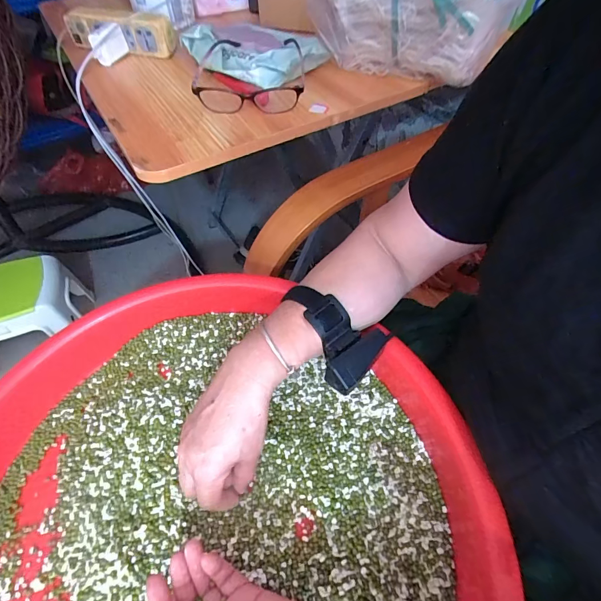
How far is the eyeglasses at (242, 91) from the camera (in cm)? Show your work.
Endpoints: (191, 84), (304, 84)
True span: about 15.3 cm
Span in pixels = 304 - 191 = 113 px
Focal length: about 370 px
Distance from the camera = focal length * true span / span in pixels = 370 * 15.3 / 113 = 50.1 cm
